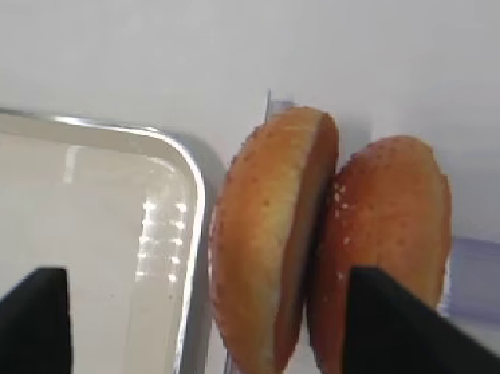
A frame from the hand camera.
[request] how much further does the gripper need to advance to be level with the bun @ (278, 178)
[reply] about 2.7in
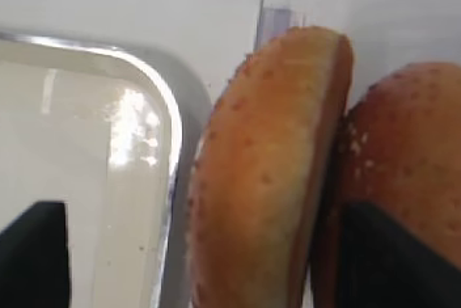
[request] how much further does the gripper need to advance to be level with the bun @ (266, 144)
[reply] about 0.5in
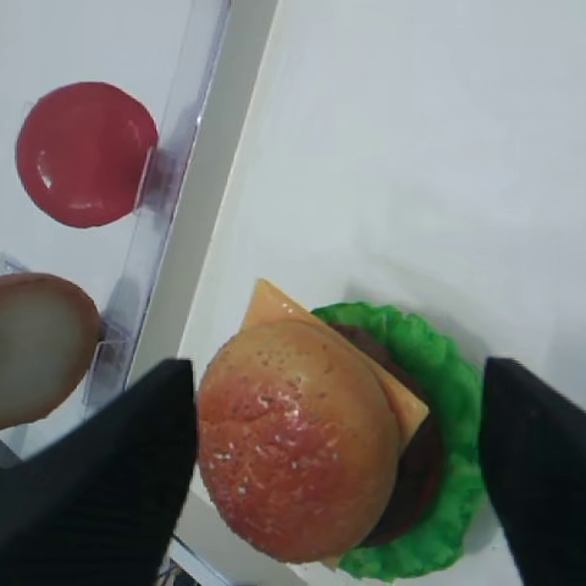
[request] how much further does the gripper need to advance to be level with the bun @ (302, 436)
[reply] about 2.2in
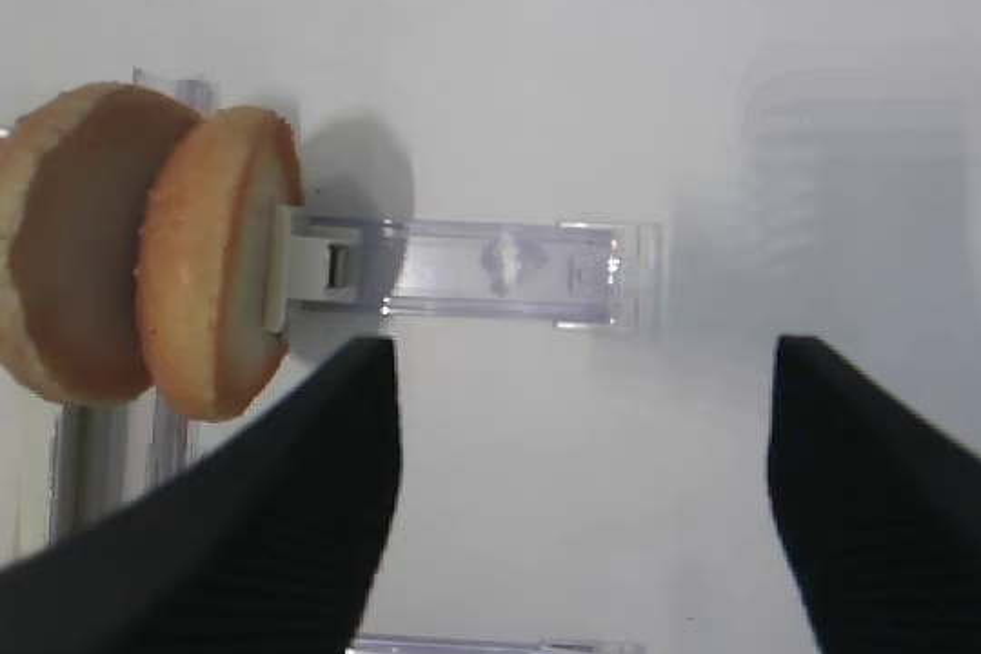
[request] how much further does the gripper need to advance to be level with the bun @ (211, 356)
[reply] about 3.9in
